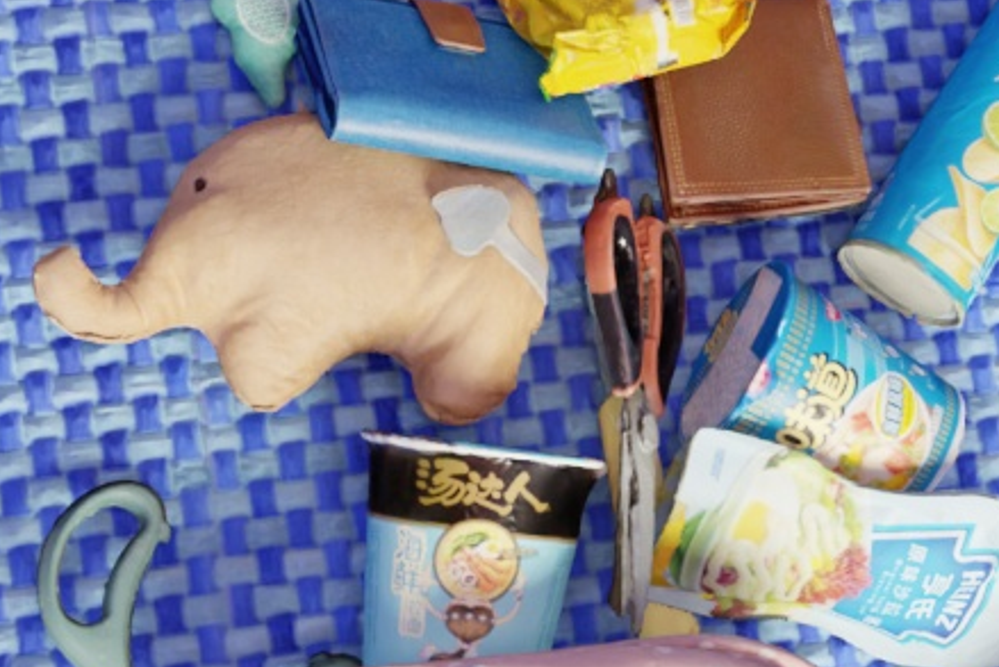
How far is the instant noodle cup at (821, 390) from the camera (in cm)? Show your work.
Edge pixels: (704, 349), (964, 409)
Physical size parallel to the image plane: about 12.5 cm
Size in pixels = sqrt((964 - 704)^2 + (409 - 349)^2) = 267 px
Focal length: about 2090 px
Depth = focal length * physical size / size in pixels = 2090 * 12.5 / 267 = 97.8 cm
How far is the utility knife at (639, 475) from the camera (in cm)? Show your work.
Edge pixels: (639, 284), (655, 636)
Physical size parallel to the image plane: about 16.8 cm
Size in pixels = sqrt((655 - 639)^2 + (636 - 284)^2) = 352 px
Depth = focal length * physical size / size in pixels = 2090 * 16.8 / 352 = 99.8 cm
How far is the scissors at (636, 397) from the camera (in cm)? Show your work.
Edge pixels: (613, 174), (654, 635)
Physical size parallel to the image plane: about 20.7 cm
Size in pixels = sqrt((654 - 613)^2 + (635 - 174)^2) = 463 px
Depth = focal length * physical size / size in pixels = 2090 * 20.7 / 463 = 93.4 cm
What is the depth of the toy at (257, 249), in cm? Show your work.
Edge pixels: (50, 252), (513, 392)
Physical size parallel to the image plane: about 21.8 cm
Size in pixels = sqrt((513 - 50)^2 + (392 - 252)^2) = 484 px
Depth = focal length * physical size / size in pixels = 2090 * 21.8 / 484 = 94.1 cm
